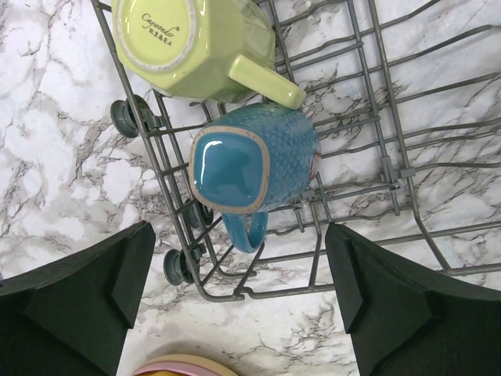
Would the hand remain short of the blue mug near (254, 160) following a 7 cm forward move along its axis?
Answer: No
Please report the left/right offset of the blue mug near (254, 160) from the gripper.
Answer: Right: 0.8 cm
